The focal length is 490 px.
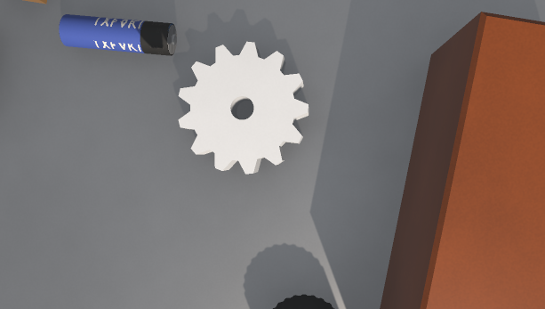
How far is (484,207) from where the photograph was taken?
149mm

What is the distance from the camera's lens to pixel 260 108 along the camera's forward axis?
0.21 m

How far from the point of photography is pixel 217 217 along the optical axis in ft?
0.74

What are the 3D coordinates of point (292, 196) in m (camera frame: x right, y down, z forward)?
(0.009, 0.019, 0.223)

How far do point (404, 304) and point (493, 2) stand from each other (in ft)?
0.45

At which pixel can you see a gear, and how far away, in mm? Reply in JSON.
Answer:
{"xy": [224, 102], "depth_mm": 209}

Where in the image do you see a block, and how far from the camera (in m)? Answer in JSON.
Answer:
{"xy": [514, 204], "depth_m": 0.149}

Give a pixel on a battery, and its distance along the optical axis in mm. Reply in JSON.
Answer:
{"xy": [118, 35], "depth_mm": 216}

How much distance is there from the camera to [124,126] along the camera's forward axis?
230 mm

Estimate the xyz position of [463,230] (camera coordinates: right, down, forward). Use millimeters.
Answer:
(60, 24, 150)

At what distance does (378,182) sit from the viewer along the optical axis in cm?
22.0

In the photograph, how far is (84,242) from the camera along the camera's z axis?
0.761 ft

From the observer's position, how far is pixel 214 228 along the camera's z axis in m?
0.23

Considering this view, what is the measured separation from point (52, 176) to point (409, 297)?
0.17 m

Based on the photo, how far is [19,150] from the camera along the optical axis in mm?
235
